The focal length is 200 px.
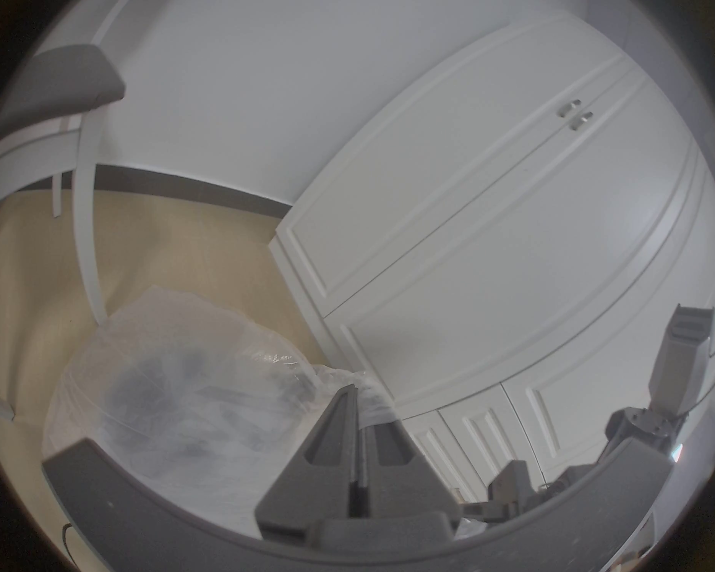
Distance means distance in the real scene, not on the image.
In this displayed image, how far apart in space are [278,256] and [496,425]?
0.909 metres

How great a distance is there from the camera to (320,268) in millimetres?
628

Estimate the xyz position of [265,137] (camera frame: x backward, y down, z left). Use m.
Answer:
(-0.549, -0.519, 0.320)

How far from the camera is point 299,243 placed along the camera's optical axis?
2.190 feet

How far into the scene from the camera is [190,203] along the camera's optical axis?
22.05 inches

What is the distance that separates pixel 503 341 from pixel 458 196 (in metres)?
0.358

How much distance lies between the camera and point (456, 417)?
1.432 feet

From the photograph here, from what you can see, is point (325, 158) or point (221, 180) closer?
point (221, 180)

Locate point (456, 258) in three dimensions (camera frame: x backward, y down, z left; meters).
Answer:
(-0.433, -0.065, -0.234)

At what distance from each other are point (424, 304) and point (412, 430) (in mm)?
390

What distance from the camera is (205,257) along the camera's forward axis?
20.27 inches

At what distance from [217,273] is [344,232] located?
16.02 inches

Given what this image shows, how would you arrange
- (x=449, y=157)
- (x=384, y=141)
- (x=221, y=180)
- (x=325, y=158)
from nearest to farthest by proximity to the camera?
(x=449, y=157)
(x=384, y=141)
(x=221, y=180)
(x=325, y=158)

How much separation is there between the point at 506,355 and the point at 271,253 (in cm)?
85.2

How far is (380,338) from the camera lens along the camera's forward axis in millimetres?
542

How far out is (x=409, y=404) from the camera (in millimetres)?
508

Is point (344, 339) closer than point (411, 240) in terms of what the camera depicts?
No

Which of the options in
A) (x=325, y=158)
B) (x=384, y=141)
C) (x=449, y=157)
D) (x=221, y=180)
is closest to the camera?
(x=449, y=157)

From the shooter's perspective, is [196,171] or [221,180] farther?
[221,180]

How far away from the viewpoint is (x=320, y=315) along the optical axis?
649 millimetres

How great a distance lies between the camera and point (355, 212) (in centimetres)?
55.3

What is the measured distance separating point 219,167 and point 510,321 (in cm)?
98.5

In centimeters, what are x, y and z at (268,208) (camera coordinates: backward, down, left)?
(-85.4, -36.9, 42.1)
